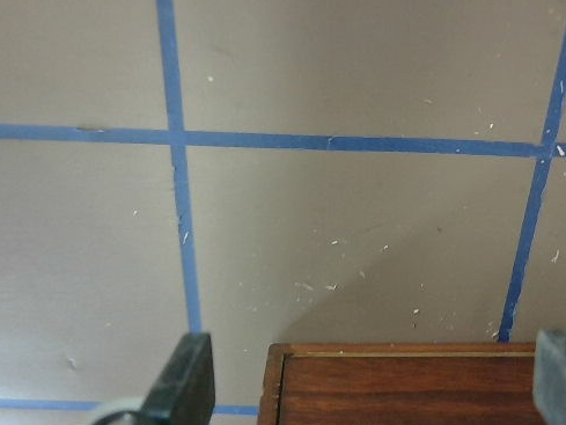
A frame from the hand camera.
Prompt: Would the hand remain short of the dark wooden drawer case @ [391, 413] following a 10 inches forward move along its axis? True or false?
Response: false

Prompt: How much up-down offset separates the dark wooden drawer case from the TCP's approach line in the tool frame? [inches] A rough figure will do.
Response: About 5 inches down.

Prompt: The dark wooden drawer case — left of the gripper or not? True or false?
Response: false

